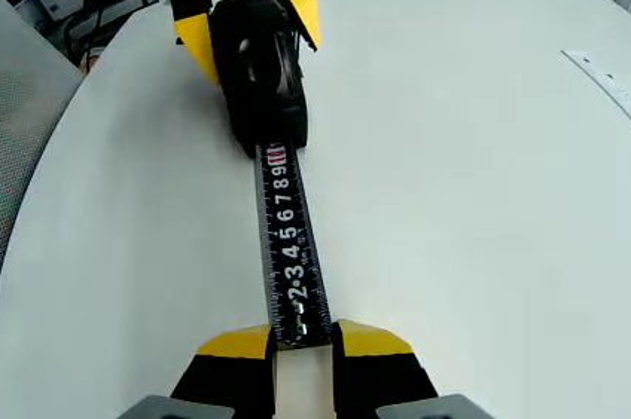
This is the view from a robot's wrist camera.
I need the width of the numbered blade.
2.3 centimetres.
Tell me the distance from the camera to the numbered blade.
11.3 centimetres.
